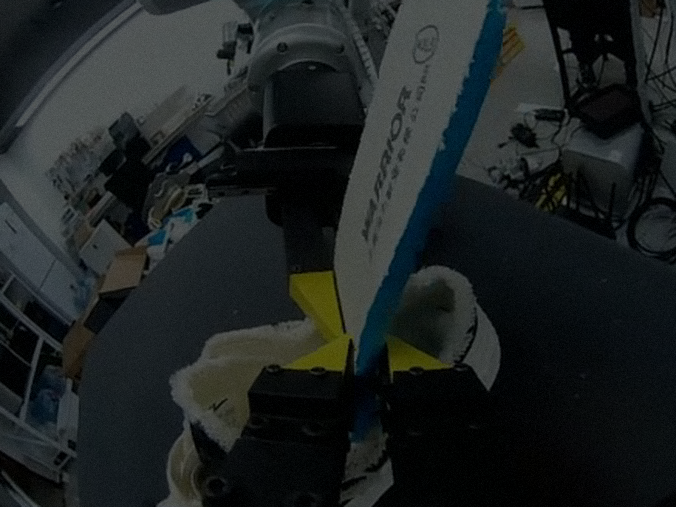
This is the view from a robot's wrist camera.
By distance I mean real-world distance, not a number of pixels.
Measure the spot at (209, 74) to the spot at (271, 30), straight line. Approx. 454.6 cm
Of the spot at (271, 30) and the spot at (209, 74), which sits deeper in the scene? The spot at (209, 74)
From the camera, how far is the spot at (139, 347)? Approx. 40.8 cm
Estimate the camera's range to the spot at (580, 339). Approx. 14.1 cm
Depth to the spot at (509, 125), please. Approx. 146.9 cm
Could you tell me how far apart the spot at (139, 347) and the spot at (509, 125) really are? Approx. 179.8 cm
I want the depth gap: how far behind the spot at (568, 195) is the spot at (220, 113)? Approx. 18.3 cm
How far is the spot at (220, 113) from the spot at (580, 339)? Approx. 118.6 cm
